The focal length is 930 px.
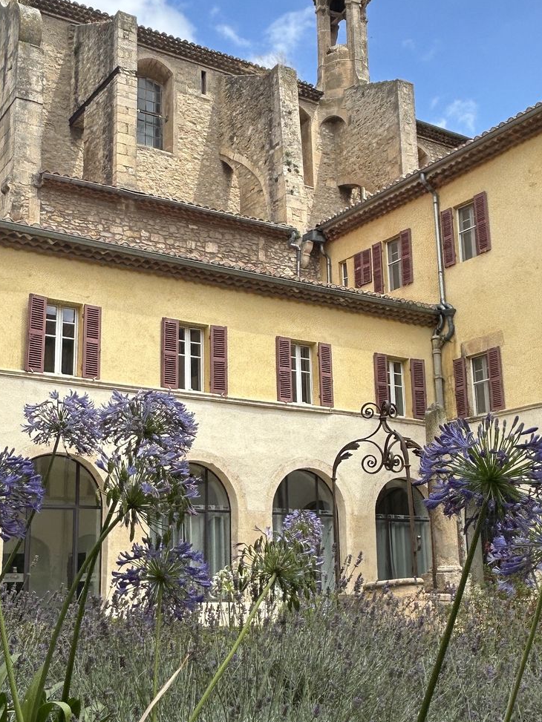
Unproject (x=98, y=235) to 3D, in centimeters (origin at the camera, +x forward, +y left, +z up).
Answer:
(2320, 432, 315)

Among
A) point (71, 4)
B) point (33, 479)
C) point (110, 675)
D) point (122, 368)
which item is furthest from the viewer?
point (71, 4)

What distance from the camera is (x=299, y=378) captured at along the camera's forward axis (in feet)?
65.1

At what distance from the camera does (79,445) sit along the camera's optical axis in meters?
4.57

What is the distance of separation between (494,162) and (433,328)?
4.00m

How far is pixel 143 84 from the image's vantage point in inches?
1146

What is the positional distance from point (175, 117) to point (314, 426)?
499 inches

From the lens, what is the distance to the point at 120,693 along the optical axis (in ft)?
19.2

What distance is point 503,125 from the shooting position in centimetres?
2024

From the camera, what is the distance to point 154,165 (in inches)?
1073

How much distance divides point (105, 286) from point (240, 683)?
12.3 metres

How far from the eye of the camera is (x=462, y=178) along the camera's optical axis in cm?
2184

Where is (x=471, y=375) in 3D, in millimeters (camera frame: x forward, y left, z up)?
(21212, -4552, -332)

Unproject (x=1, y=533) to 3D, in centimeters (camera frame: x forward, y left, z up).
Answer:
(395, 115, -74)

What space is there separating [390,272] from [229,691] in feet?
61.1

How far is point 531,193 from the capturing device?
20.1m

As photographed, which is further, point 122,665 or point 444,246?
point 444,246

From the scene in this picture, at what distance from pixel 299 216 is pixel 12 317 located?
11.8 meters

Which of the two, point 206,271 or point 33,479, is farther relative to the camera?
point 206,271

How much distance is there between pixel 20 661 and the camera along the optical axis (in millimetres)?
6759

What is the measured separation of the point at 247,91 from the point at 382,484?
1411 cm

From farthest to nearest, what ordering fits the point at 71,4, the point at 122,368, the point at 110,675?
the point at 71,4 > the point at 122,368 > the point at 110,675

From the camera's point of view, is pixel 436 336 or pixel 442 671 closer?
pixel 442 671
